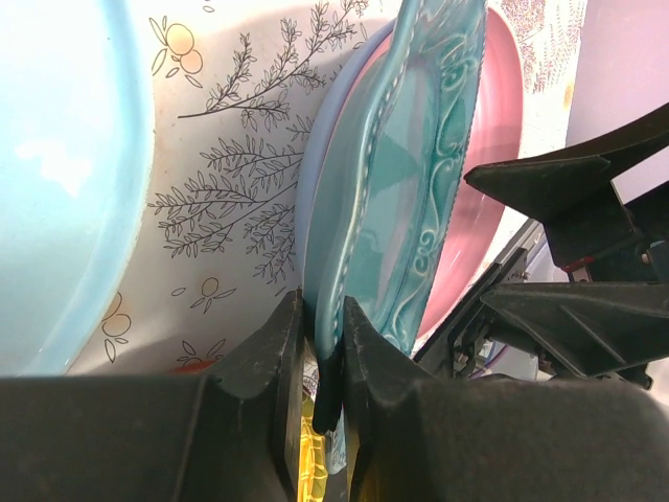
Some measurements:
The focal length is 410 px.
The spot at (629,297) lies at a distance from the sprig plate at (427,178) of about 4.6 inches.
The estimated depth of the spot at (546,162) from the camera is 9.8 inches.
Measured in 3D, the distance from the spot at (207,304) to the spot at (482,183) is 7.3 inches.
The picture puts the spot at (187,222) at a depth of 6.2 inches.
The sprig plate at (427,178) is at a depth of 9.5 inches.
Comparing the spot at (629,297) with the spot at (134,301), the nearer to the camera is the spot at (134,301).
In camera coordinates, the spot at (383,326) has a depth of 9.3 inches.
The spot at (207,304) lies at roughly 6.9 inches from the camera.
